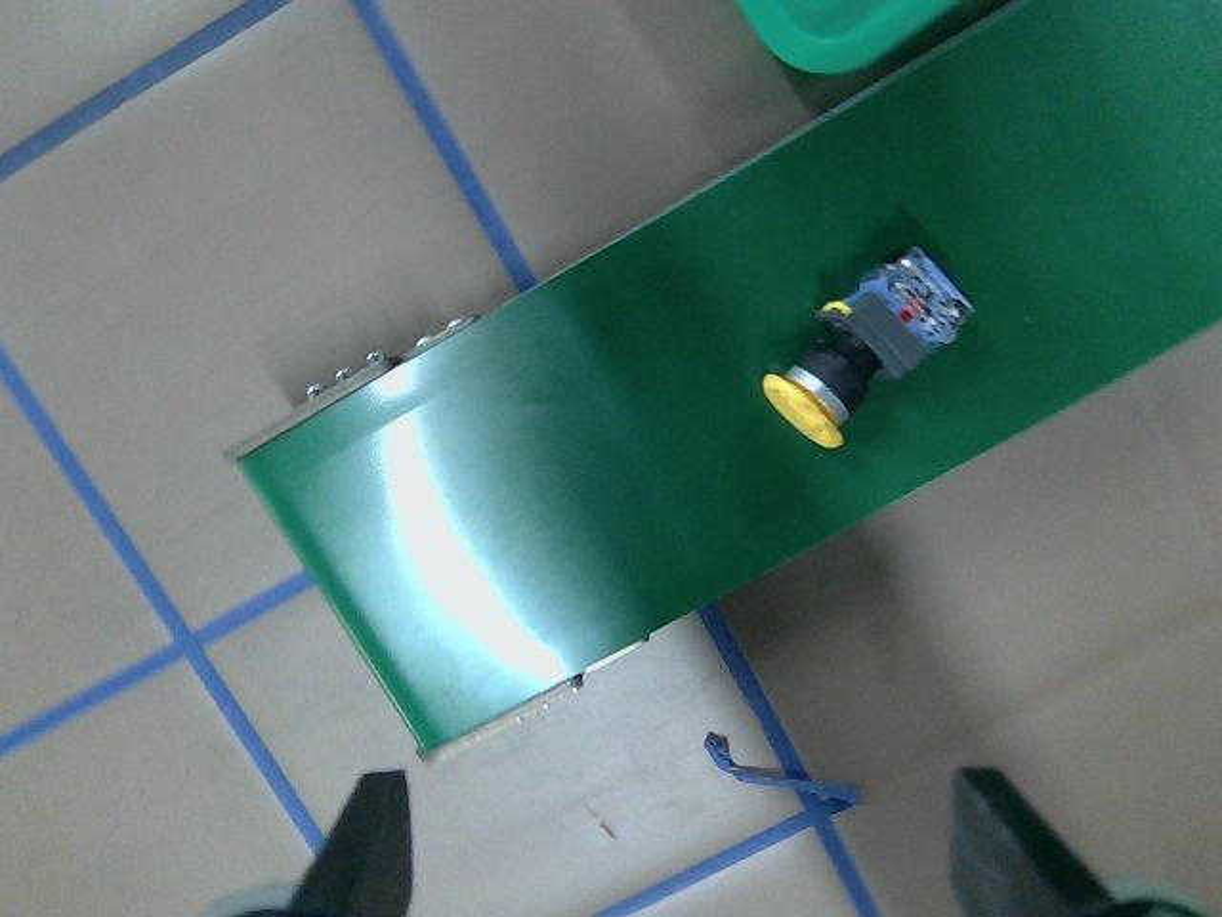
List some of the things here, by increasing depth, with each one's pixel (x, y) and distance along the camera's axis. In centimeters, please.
1. blue tape strip: [298, 583], 44.3 cm
2. blue tape strip: [105, 690], 45.0 cm
3. blue tape strip: [818, 812], 46.4 cm
4. blue tape strip: [793, 826], 46.5 cm

